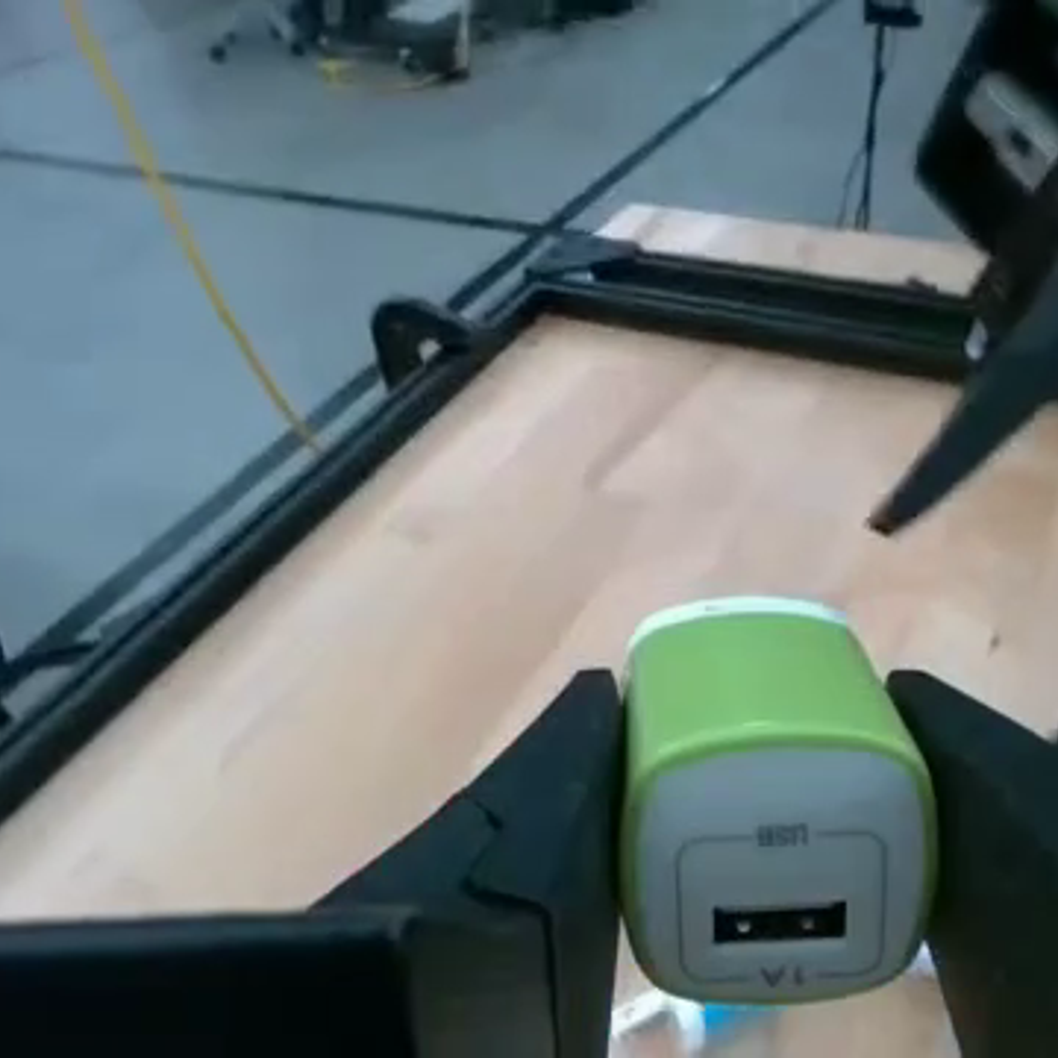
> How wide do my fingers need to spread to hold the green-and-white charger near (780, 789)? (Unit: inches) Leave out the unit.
1.0
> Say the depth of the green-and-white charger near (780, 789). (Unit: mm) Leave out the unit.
80
